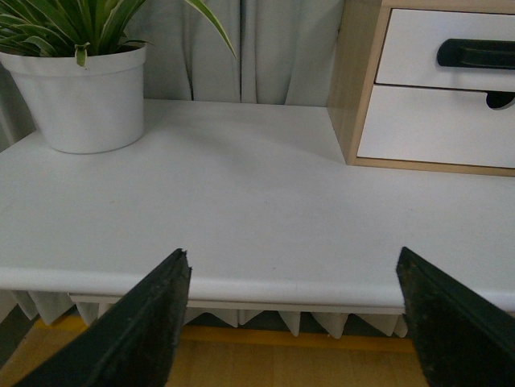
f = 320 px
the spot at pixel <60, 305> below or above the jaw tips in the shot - below
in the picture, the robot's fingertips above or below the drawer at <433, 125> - below
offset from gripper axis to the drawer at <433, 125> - 0.218 metres right, 0.058 metres down
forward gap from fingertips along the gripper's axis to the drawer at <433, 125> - 0.325 metres
